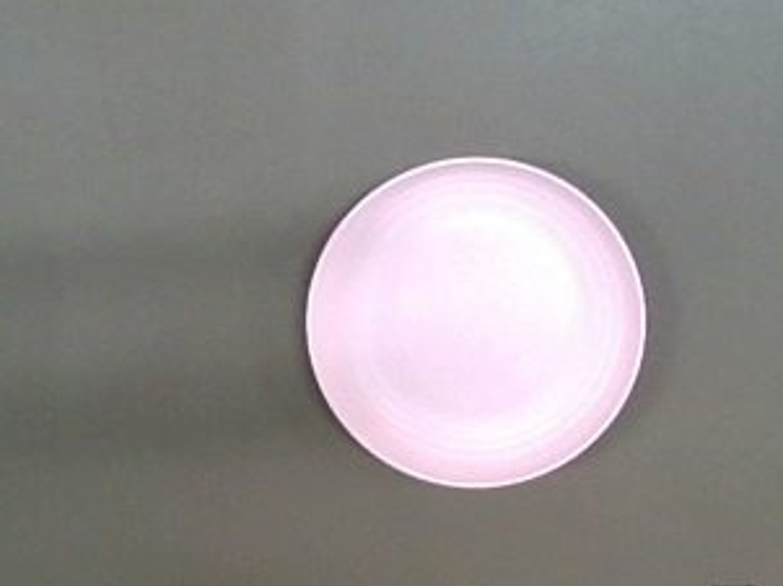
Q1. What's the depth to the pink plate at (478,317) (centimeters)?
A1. Approximately 59.9 centimetres

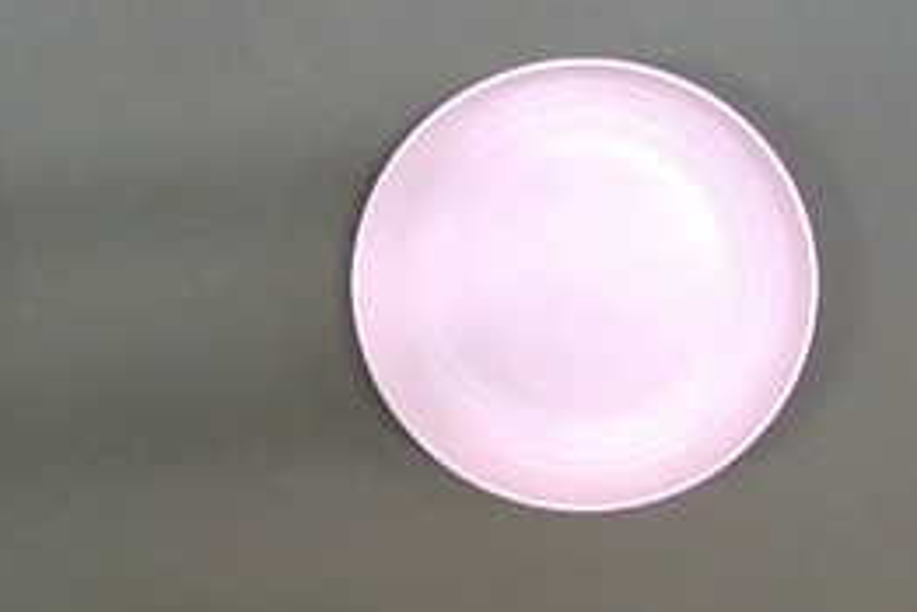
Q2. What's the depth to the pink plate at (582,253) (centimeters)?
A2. Approximately 58.7 centimetres

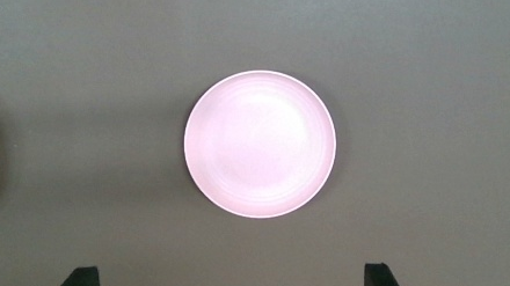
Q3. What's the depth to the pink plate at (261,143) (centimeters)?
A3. Approximately 59.8 centimetres

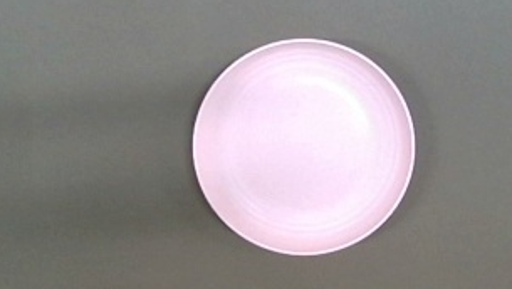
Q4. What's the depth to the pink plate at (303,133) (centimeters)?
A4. Approximately 59.0 centimetres

